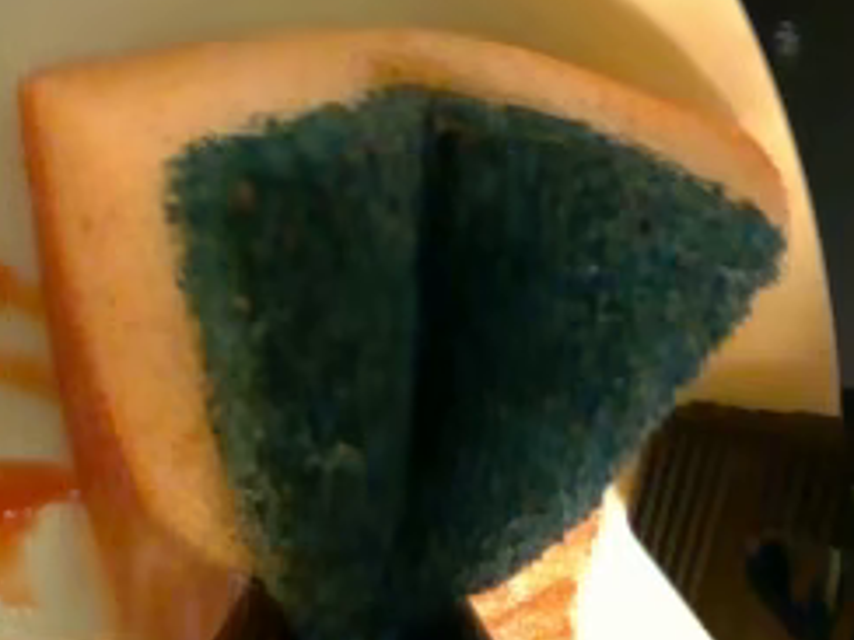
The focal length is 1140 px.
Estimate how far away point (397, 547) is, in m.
0.081
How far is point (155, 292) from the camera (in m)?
0.081
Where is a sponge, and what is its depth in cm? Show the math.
Position in the image: (414, 246)
Edge pixels: (75, 370), (750, 298)
Size in the image = sqrt((750 - 75)^2 + (370 - 298)^2) = 679 px
Real size ≈ 5.2 cm
Depth = focal length * real size / size in the image = 1140 * 5.2 / 679 = 8.7 cm
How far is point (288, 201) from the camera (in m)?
0.080
